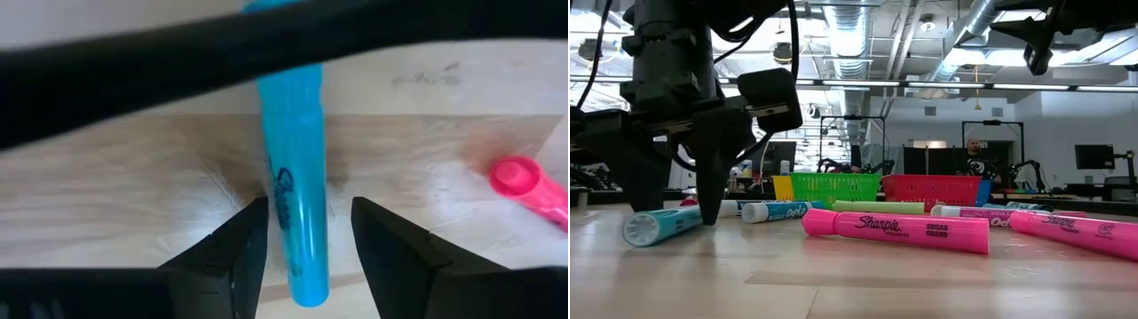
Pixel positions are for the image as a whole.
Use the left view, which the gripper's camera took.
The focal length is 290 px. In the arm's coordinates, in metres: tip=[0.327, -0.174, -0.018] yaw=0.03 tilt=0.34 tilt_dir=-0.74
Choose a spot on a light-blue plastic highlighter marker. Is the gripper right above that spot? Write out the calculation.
Light-blue plastic highlighter marker: pixel (297, 221)
Going straight down, the gripper lands at: (311, 212)
Gap right in the picture ≈ -0.009 m
Gap up in the picture ≈ 0.007 m (measured in the arm's xy plane; from this camera angle, the point appears below the landing spot)
Picture right, in the arm's axes = (cos(yaw), sin(yaw)) = (cos(0.03), sin(0.03)) = (1.000, 0.030)
Picture up, in the arm's axes = (-sin(yaw), cos(yaw)) = (-0.030, 1.000)
Move = gap right × picture right + gap up × picture up = -0.009 × (1.000, 0.030) + 0.007 × (-0.030, 1.000) = (-0.009, 0.007) m
New position = tip + move = (0.327, -0.174) + (-0.009, 0.007) = (0.318, -0.167) m
Length of the move = √((-0.009)² + 0.007²) = 0.011 m
Lined up (within 0.02 m)? 0.011 < 0.02, so yes
